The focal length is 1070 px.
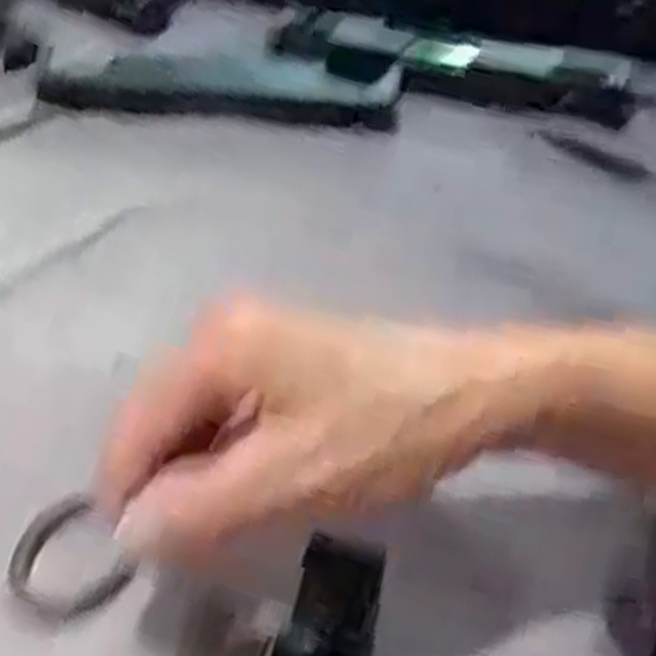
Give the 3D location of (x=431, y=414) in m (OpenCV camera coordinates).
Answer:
(0.028, 0.023, 0.297)

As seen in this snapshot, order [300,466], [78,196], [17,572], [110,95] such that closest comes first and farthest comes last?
[300,466]
[17,572]
[78,196]
[110,95]

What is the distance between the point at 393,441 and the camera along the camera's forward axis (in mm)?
296

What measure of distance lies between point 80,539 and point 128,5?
378 millimetres

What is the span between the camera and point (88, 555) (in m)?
0.362

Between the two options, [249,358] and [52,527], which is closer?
[249,358]

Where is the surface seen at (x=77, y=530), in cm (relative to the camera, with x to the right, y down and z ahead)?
(-8.6, 6.9, 36.7)

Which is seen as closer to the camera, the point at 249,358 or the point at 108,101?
the point at 249,358

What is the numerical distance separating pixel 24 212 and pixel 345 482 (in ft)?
0.873

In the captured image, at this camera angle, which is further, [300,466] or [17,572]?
[17,572]

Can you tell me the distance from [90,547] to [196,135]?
255 millimetres

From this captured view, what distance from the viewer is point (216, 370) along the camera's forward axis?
1.014ft

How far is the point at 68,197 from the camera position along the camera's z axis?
508mm

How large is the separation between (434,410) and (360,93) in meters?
0.296

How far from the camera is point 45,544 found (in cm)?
36.7

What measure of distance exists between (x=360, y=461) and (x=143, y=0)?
0.425 metres

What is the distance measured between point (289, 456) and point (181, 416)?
0.037m

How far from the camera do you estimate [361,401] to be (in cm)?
29.6

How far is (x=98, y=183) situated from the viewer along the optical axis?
0.516 metres

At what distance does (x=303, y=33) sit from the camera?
596 millimetres

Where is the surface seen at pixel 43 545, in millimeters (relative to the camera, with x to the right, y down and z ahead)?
(-97, 74, 368)

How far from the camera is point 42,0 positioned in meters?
0.624

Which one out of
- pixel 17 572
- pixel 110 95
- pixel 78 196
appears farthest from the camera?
pixel 110 95
